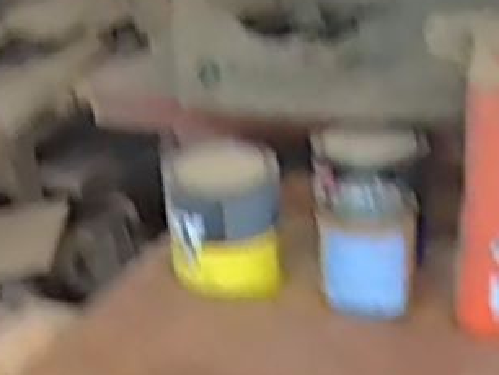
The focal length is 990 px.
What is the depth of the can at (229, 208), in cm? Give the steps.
Opposite edges: (221, 137), (221, 298)
Physical size ≈ 15.3 cm
Size in the image = 298 - 137 = 161 px
Depth = focal length · physical size / size in the image = 990 · 15.3 / 161 = 94.1 cm
